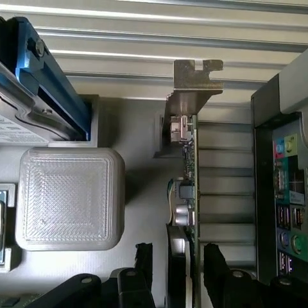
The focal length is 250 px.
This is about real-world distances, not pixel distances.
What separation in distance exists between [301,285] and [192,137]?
0.080m

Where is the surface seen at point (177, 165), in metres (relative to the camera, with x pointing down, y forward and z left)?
(0.010, 0.213, -0.020)

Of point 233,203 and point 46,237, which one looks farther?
point 233,203

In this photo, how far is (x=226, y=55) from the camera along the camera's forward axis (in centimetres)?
23.2

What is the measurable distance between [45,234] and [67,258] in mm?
151

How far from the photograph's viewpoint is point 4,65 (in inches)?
3.12

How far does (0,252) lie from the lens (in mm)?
186

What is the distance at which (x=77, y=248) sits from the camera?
6.8 cm

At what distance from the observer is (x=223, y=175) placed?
218mm

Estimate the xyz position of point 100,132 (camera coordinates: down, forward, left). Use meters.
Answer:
(-0.016, 0.185, 0.039)

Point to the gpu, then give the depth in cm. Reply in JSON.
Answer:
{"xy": [192, 186], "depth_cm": 13.6}

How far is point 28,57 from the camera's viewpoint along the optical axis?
85 millimetres

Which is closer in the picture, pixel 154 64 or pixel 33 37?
pixel 33 37

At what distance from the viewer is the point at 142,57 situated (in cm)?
22.9

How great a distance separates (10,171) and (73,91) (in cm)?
10.9

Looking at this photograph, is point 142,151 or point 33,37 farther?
point 142,151

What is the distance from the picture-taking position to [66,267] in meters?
0.198

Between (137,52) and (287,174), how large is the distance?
162 mm
